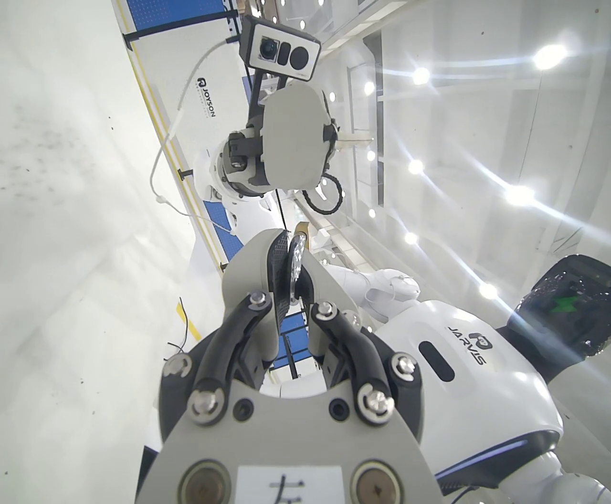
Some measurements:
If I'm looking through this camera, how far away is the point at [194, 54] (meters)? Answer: 2.230 m
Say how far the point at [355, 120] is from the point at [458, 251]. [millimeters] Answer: 5824 mm
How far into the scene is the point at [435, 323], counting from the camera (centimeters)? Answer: 40.0 cm
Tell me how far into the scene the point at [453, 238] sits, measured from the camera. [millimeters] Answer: 7403 mm
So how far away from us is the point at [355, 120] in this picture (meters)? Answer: 8.262 m
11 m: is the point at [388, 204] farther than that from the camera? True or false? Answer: false
